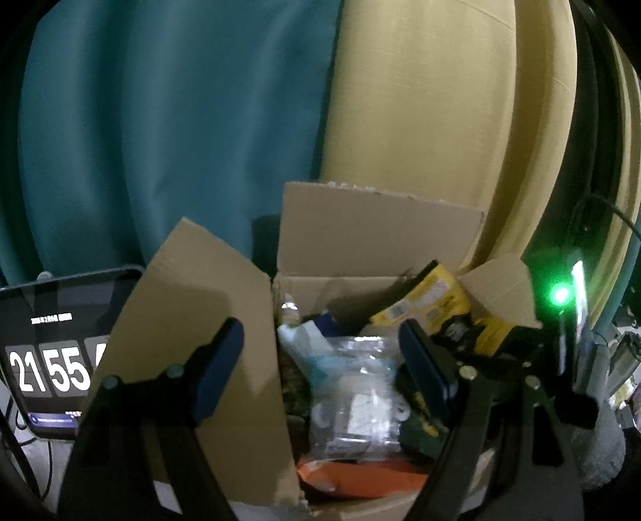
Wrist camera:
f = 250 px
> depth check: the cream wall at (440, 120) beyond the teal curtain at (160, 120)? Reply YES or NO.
YES
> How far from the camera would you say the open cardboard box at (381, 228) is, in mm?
The depth is 254 mm.
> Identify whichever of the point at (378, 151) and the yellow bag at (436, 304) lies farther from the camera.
That's the yellow bag at (436, 304).
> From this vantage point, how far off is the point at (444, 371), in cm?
Roughly 7.2 cm from the viewpoint.
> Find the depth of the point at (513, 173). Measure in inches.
Depth: 10.6 in.
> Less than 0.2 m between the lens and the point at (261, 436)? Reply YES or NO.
YES
